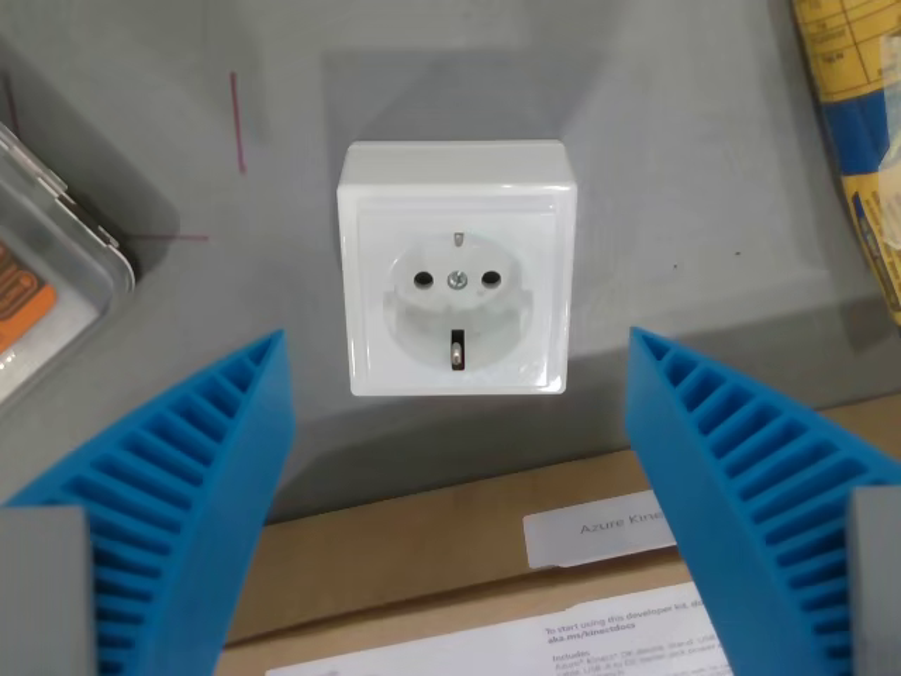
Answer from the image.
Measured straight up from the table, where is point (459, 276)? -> approx. 3.4 centimeters
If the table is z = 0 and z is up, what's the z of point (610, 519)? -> approx. 4.2 centimeters
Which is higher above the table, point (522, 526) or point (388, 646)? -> point (388, 646)
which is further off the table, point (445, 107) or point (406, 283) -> point (406, 283)
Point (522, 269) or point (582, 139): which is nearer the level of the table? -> point (582, 139)
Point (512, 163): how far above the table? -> approx. 2.7 centimeters
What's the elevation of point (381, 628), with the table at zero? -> approx. 6.3 centimeters
